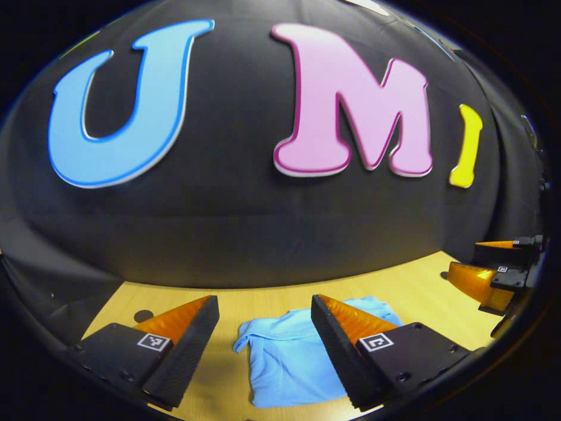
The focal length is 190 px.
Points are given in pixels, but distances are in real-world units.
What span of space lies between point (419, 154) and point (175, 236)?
46.5cm

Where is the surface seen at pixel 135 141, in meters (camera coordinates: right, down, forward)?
(-0.187, -0.104, 0.182)

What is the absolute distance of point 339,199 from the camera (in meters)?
0.29

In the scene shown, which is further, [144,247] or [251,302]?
[251,302]

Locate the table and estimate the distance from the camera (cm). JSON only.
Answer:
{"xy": [254, 298], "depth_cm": 38.7}

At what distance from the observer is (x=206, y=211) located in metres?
0.26

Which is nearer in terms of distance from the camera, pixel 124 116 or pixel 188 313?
pixel 188 313

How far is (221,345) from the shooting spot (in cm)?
25.4

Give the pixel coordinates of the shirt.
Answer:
[289,358]

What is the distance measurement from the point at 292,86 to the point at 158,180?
0.740 feet

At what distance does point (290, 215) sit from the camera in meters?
0.29

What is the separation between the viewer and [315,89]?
0.20 m

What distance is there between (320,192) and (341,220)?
0.07 meters

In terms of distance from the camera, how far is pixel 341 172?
0.874 ft

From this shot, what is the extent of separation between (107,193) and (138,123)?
13.1 centimetres

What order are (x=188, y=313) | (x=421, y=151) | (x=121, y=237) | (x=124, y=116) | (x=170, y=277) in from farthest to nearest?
(x=170, y=277), (x=421, y=151), (x=121, y=237), (x=124, y=116), (x=188, y=313)

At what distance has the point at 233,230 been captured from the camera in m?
0.28

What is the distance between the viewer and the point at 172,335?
0.07 metres

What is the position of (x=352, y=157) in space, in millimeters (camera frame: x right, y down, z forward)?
(107, -89, 258)
